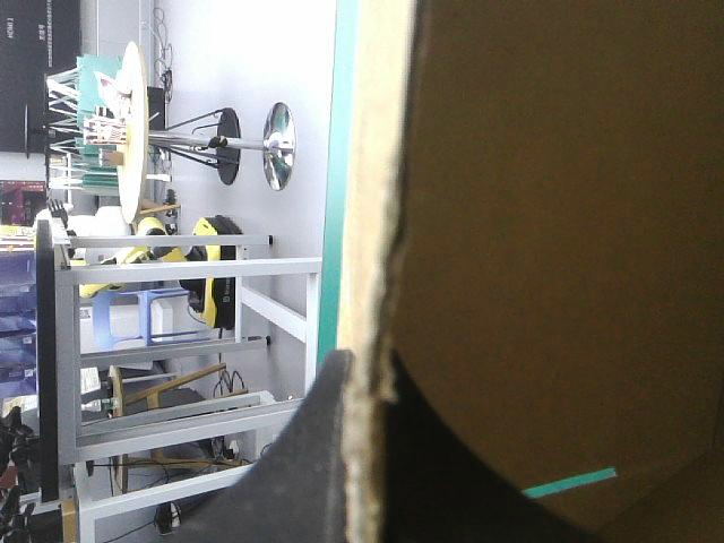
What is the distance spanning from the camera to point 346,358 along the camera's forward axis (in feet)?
0.365

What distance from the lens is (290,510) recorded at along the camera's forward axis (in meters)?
0.064

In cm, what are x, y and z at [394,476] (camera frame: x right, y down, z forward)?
(0.5, 3.0, 7.3)

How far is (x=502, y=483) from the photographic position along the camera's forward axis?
0.230 ft

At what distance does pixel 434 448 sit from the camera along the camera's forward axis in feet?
0.257

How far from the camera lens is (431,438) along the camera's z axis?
0.081 m

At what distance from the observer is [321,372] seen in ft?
0.343

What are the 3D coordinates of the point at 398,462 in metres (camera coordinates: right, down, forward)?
(0.006, 0.030, 0.076)

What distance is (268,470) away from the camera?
74 mm

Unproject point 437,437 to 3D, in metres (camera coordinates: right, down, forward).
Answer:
(0.012, 0.028, 0.082)

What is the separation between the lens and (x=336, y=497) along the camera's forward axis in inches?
2.65

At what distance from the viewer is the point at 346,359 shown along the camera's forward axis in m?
0.110
